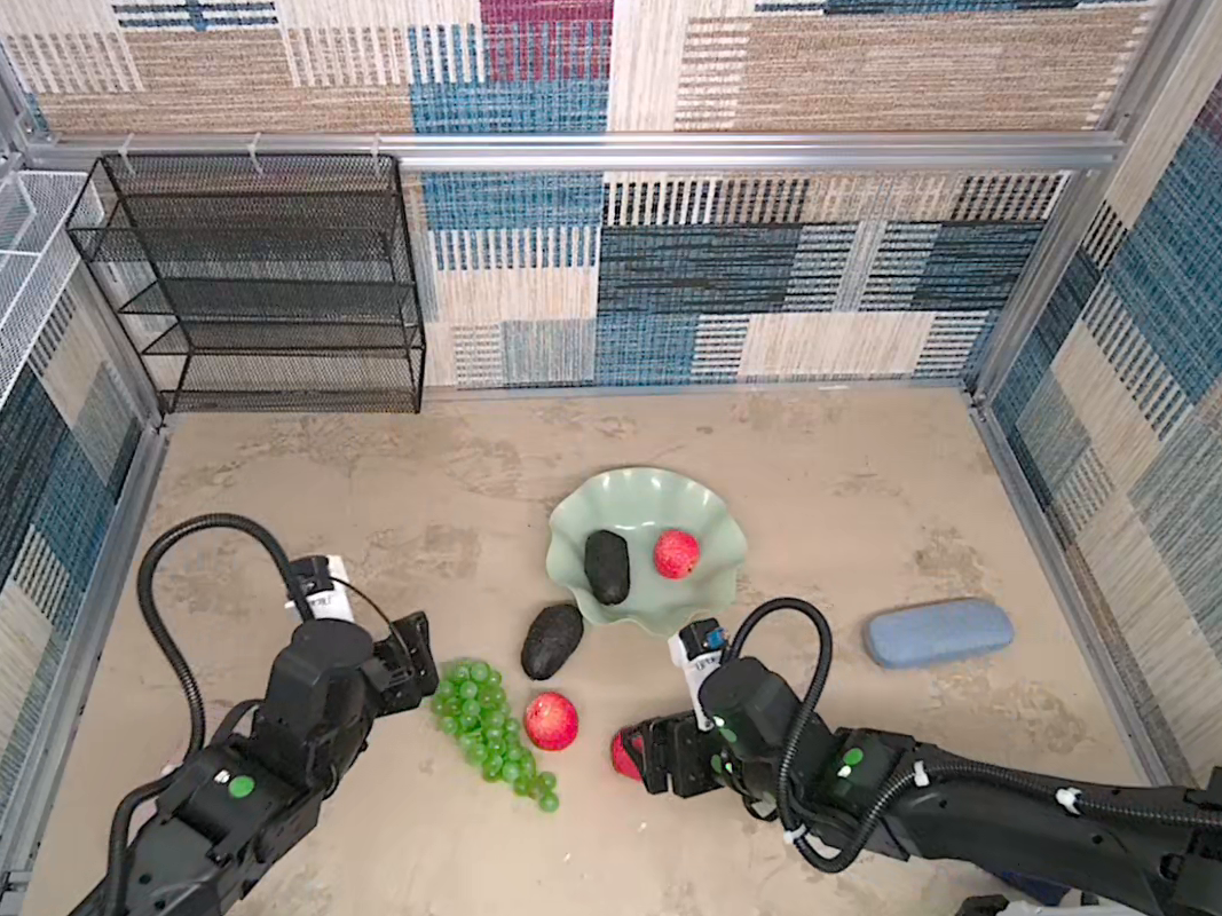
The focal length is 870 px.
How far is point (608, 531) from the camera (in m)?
1.037
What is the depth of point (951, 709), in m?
0.938
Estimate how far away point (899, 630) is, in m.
0.975
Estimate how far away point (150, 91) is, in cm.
91.8
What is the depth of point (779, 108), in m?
0.957
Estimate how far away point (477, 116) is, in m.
0.953
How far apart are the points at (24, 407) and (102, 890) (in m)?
0.663
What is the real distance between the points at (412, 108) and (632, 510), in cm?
52.5
